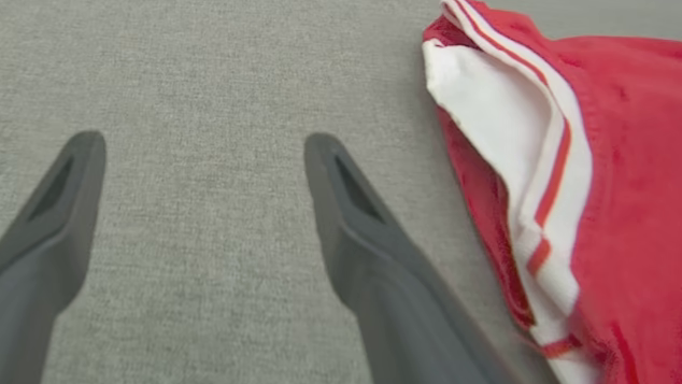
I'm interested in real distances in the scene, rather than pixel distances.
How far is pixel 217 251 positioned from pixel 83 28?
15.5 cm

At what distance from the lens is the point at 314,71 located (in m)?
0.25

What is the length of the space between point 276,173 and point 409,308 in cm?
12.9

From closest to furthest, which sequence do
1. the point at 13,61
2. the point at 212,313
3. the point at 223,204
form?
the point at 212,313 < the point at 223,204 < the point at 13,61

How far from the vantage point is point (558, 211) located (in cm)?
18.5

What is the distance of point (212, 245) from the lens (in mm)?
171

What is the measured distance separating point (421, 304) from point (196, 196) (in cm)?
12.4

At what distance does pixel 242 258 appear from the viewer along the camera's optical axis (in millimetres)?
171

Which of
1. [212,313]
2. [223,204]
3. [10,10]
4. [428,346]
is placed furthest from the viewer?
[10,10]

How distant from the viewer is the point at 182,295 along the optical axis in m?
0.16

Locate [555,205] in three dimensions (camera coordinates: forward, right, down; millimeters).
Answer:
(187, 67, 3)

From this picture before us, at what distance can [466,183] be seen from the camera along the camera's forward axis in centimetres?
21.1

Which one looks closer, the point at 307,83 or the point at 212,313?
the point at 212,313

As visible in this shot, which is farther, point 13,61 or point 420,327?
point 13,61

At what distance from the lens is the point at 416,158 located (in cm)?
21.9

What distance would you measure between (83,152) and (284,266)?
0.09 metres

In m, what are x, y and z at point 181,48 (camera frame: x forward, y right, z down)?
(0.244, -0.077, -0.070)

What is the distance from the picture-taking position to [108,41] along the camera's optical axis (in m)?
0.24

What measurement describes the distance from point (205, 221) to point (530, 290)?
0.332 feet

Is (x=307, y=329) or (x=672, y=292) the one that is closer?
(x=307, y=329)

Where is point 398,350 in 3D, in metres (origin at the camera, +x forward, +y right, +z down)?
(0.073, 0.007, 0.019)

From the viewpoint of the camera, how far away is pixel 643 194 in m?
0.21

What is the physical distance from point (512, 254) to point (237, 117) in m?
0.11
